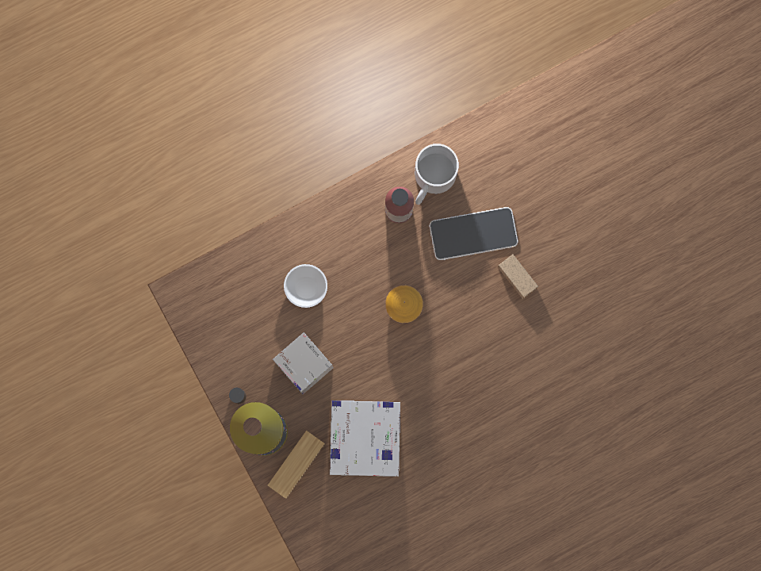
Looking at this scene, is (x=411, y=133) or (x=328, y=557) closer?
(x=328, y=557)

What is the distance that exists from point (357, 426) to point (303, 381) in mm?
128

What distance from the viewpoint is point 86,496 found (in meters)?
3.807

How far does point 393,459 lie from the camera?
313.9 cm

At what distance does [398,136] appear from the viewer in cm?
389.8

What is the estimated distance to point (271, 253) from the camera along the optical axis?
3261 mm

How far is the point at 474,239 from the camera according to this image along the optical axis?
3257 millimetres

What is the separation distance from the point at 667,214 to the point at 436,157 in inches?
17.55

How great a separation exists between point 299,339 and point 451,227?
1.189ft

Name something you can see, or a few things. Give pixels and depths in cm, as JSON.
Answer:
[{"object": "box", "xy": [303, 363], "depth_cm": 315.4}]

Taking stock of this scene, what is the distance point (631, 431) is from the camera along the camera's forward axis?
3.226 metres

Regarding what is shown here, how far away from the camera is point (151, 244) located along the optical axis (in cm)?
387.0

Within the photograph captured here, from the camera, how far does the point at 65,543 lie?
379.6 cm

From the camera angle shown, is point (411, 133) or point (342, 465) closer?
point (342, 465)

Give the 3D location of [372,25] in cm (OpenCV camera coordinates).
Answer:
(-1.7, -58.5, 392.6)

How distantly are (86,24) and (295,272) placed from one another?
3.350 feet

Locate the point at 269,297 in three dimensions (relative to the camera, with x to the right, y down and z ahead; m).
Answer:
(-0.208, 0.023, 3.252)
